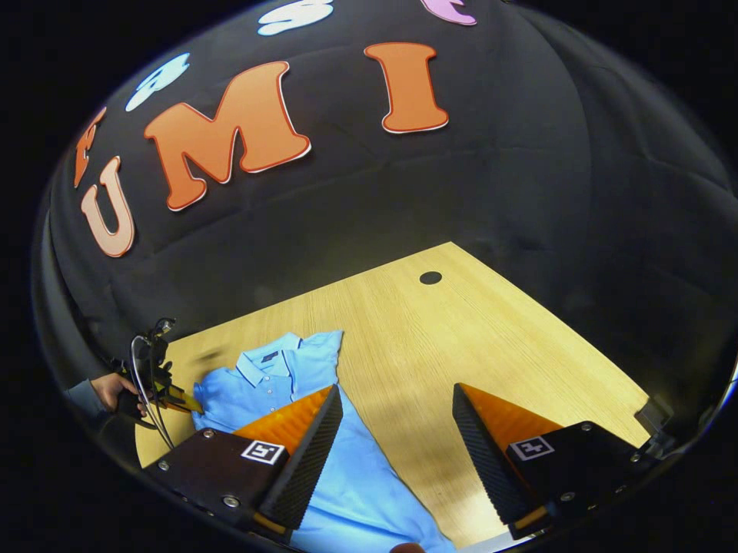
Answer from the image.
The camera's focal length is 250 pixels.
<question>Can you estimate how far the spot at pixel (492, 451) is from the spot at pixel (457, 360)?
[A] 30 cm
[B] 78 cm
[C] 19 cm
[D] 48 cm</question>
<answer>A</answer>
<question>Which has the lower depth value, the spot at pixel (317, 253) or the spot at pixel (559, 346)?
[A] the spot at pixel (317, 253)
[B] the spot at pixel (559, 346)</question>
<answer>B</answer>
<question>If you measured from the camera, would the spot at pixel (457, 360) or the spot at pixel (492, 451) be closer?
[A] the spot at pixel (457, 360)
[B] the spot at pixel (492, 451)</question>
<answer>B</answer>
